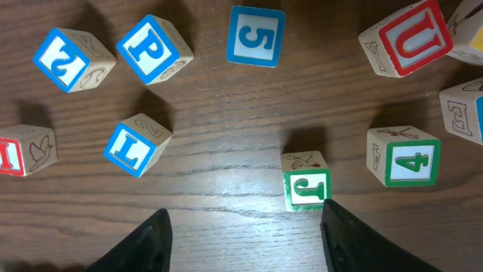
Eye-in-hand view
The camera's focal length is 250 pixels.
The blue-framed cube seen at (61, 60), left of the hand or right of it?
left

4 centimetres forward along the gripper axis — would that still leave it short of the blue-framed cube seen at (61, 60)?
yep

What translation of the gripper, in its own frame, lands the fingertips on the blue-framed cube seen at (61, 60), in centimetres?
11.2 centimetres to the left, then 5.0 centimetres up, then 8.5 centimetres forward

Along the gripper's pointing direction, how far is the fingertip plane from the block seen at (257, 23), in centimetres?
7.6 centimetres

